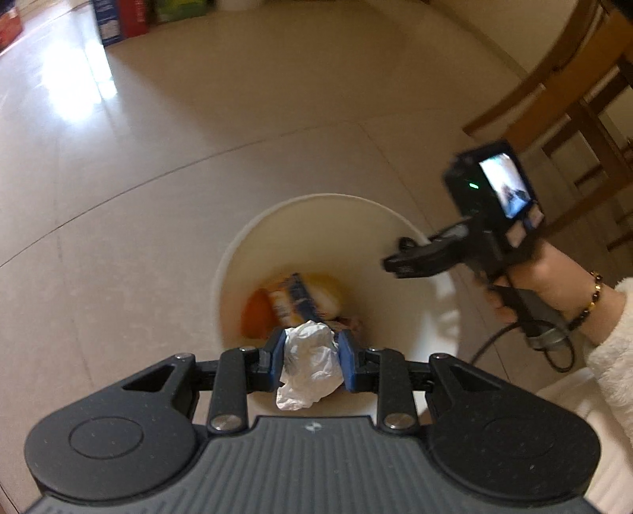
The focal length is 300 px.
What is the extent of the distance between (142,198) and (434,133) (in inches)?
33.42

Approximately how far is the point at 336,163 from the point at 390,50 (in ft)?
2.471

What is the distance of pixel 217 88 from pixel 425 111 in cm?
67.4

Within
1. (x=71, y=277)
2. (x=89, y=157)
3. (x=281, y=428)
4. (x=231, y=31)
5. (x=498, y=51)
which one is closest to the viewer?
(x=281, y=428)

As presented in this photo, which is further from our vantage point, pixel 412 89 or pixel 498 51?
pixel 498 51

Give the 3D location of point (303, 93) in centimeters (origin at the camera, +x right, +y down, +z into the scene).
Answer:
(-3.9, -51.7, 75.9)

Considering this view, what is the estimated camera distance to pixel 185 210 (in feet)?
1.908

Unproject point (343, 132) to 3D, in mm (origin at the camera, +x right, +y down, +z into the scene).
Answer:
(72, -366, 732)

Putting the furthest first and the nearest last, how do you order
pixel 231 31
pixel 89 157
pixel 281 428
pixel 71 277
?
1. pixel 231 31
2. pixel 89 157
3. pixel 71 277
4. pixel 281 428

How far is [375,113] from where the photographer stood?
784 millimetres

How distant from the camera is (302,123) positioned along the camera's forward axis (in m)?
0.716

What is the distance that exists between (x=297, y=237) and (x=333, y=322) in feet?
0.527

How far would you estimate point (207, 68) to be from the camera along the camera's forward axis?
0.738m

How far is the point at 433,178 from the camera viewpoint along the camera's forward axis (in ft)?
2.408

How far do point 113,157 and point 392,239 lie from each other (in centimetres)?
70.9

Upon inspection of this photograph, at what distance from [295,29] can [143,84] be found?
2.078 ft

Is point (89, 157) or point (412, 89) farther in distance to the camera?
point (412, 89)

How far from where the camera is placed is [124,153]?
0.597 metres

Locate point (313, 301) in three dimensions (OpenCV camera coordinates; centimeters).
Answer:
(-0.4, 5.3, 47.5)

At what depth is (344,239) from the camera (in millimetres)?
402

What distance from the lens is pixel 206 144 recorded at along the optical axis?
2.115 feet

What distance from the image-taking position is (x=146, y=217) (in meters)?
0.560
